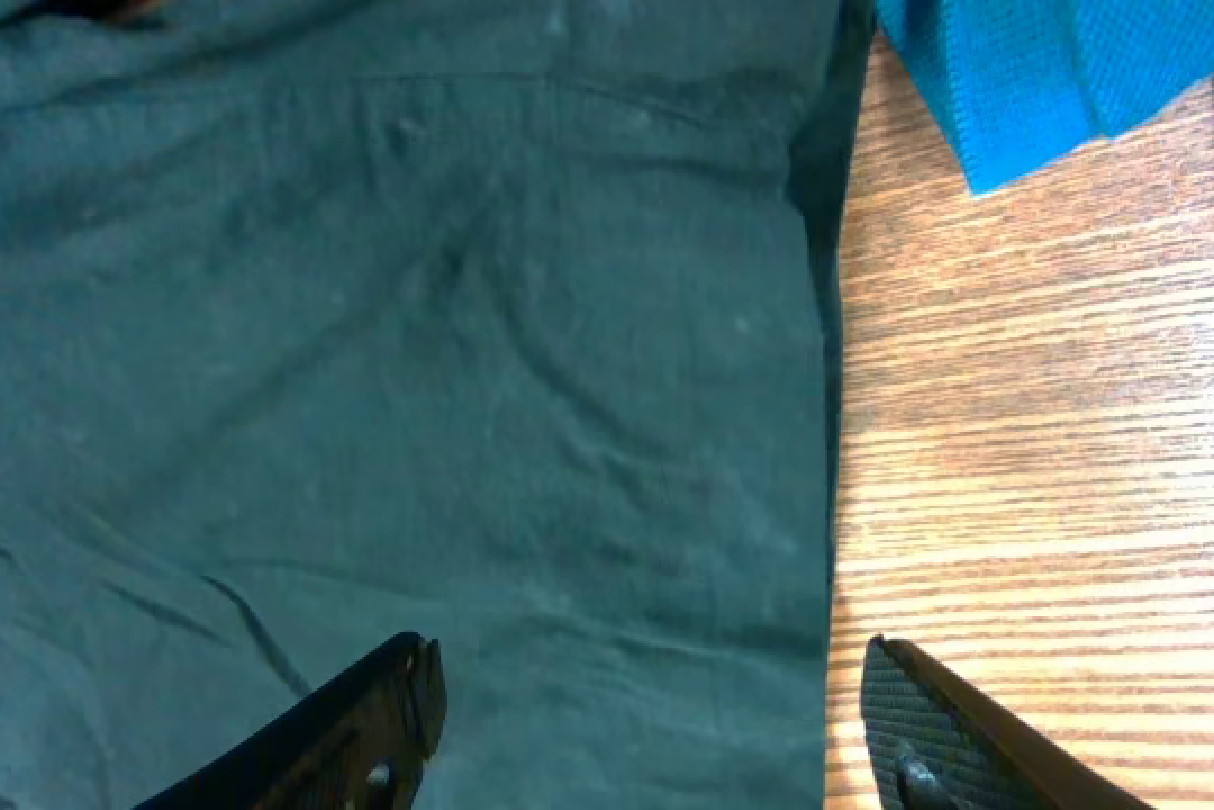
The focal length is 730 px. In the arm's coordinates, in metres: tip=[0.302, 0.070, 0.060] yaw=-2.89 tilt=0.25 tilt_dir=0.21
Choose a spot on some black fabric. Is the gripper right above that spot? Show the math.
Black fabric: pixel (392, 302)
Going straight down, the gripper lands at: (738, 428)
Error right in the image ≈ -0.083 m
Error up in the image ≈ 0.022 m
Image right, in the arm's axes = (cos(yaw), sin(yaw)) = (cos(-2.89), sin(-2.89)) = (-0.969, -0.249)
Image up, in the arm's axes = (-sin(yaw), cos(yaw)) = (0.249, -0.969)
Move = error right * image right + error up * image up = -0.083 * (-0.969, -0.249) + 0.022 * (0.249, -0.969) = (0.086, -0.001) m
New position = tip + move = (0.302, 0.070) + (0.086, -0.001) = (0.388, 0.069) m
Distance to move = sqrt(0.086^2 + (-0.001)^2) = 0.086 m
Lined up (within 0.02 m)? 0.086 >= 0.02, so no
